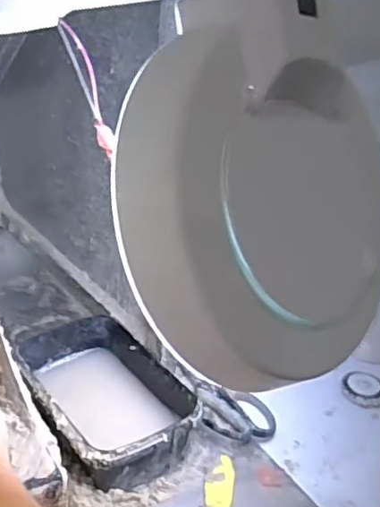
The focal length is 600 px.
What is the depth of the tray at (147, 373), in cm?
59.5
